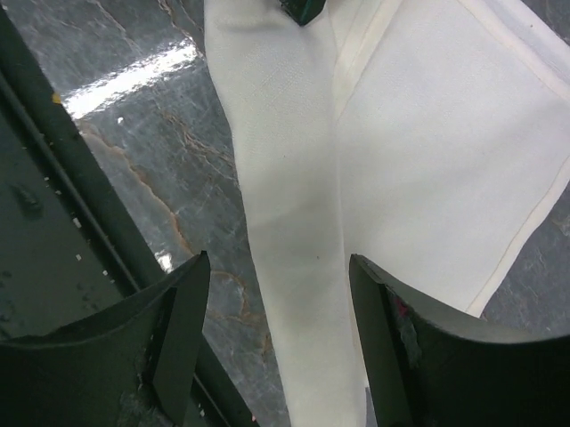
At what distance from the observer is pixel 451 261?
0.222 m

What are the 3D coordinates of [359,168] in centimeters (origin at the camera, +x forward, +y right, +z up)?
(19.8, 4.3, 2.6)

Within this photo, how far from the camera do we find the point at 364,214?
204 millimetres

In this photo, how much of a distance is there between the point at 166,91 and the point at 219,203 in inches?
2.45

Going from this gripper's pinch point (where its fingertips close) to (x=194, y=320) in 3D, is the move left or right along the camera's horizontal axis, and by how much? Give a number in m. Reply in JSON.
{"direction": "left", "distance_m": 0.029}

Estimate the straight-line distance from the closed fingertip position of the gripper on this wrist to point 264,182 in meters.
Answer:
0.052

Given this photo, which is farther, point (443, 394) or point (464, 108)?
point (464, 108)

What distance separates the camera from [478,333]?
2.65 inches

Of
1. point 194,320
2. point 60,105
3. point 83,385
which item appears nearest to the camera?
point 83,385

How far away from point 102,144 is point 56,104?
0.027m

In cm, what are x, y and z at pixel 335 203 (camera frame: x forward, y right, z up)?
(19.3, 2.9, 0.6)

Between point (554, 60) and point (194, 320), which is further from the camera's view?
point (554, 60)

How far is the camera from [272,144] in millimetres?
182

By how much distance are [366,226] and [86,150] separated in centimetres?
15.5

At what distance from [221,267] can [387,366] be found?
0.118 metres

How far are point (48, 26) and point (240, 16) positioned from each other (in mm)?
88

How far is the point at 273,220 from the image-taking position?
0.188 meters

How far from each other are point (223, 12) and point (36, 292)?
0.169m

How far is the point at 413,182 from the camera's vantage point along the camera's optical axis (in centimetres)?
20.5

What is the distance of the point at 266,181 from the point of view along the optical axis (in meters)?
0.185

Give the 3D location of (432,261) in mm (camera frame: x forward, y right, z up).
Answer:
(219, 94, -30)

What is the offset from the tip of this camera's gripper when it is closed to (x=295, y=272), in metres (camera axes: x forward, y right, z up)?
(0.043, 0.008, -0.011)

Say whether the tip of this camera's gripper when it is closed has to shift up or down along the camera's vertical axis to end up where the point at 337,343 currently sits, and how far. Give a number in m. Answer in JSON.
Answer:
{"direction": "down", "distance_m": 0.053}

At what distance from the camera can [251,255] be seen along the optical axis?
19.6 centimetres

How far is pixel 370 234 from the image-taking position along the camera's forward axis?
207mm

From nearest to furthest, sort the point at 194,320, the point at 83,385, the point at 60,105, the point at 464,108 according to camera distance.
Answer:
the point at 83,385 → the point at 194,320 → the point at 60,105 → the point at 464,108
